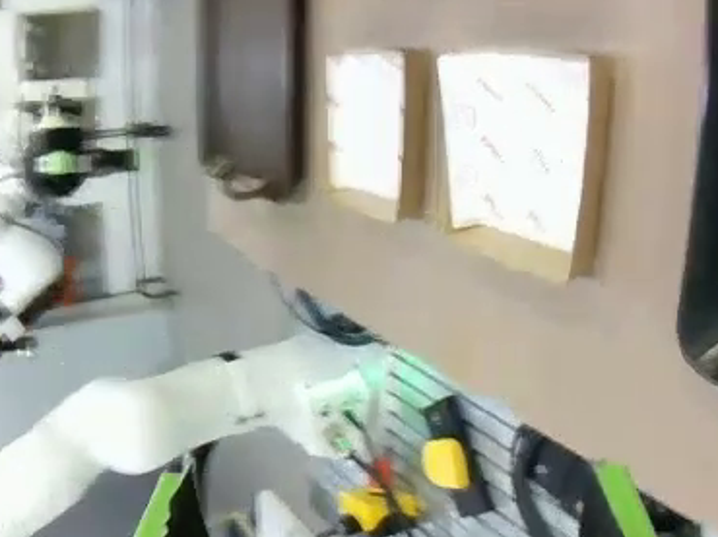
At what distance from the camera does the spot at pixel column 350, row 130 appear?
Roughly 64.1 centimetres
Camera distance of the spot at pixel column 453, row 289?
Roughly 56.6 centimetres
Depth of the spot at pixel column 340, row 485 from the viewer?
Roughly 97.8 centimetres
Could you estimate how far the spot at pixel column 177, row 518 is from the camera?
Roughly 12.4 centimetres
